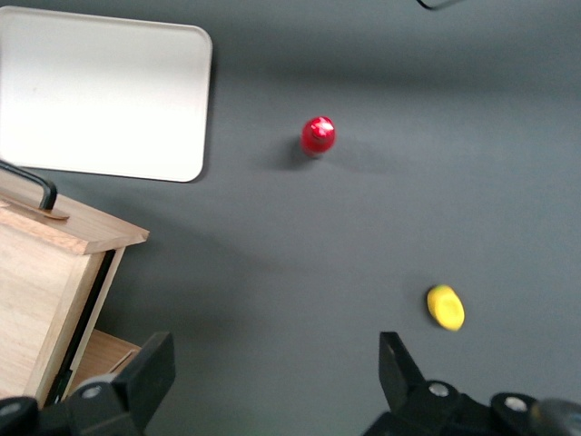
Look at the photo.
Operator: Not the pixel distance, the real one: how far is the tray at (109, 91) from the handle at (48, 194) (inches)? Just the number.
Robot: 12.8
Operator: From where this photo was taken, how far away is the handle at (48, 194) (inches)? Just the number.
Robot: 14.9
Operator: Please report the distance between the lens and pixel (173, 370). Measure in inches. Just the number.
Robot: 5.5
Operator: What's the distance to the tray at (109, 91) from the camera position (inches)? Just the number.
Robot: 24.6
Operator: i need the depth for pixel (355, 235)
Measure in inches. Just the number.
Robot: 25.7
